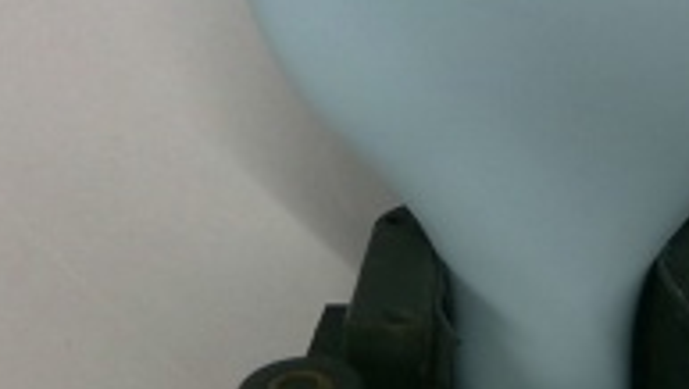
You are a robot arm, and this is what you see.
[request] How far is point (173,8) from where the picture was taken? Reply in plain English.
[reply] Its depth is about 12.2 cm.
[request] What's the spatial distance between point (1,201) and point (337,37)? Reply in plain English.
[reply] approx 7.4 cm
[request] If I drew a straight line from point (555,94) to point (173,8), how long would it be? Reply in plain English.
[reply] About 7.1 cm.
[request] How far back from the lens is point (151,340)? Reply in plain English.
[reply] 11.8 cm.
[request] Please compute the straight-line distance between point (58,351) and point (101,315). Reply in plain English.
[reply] About 0.8 cm apart.
